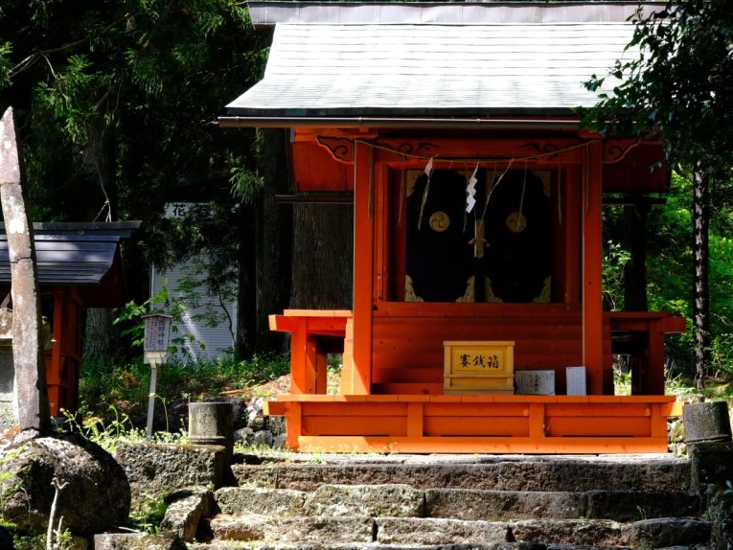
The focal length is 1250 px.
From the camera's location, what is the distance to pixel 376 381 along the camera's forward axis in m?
12.0

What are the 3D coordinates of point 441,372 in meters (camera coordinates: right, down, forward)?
(0.72, 0.94, 12.06)

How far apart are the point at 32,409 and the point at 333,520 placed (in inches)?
85.4

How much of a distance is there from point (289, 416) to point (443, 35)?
15.4 ft

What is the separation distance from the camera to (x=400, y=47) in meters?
13.2

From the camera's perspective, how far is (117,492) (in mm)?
8500

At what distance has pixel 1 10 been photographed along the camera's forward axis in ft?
58.7

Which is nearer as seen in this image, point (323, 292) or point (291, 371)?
point (291, 371)

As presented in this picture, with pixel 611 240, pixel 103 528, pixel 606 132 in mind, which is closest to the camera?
pixel 606 132

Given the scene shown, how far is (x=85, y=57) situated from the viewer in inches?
721

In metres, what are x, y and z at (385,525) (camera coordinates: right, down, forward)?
(0.13, 1.74, 8.71)

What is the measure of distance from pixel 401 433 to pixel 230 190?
1117 cm

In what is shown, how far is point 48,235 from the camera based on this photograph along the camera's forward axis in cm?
1395

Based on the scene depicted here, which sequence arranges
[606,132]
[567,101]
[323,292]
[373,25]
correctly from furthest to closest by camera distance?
[323,292] > [373,25] > [567,101] > [606,132]

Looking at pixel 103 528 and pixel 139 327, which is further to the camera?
pixel 139 327

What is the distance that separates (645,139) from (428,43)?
3.48 meters

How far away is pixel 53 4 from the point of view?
19.4 meters

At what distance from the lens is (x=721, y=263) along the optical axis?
26500mm

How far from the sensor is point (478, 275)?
12407mm

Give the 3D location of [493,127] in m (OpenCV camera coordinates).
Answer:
(1.13, -1.30, 11.05)

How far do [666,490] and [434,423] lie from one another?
2536 mm

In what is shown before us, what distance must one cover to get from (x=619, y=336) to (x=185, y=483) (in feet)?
16.7

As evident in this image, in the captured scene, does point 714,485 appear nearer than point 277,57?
Yes
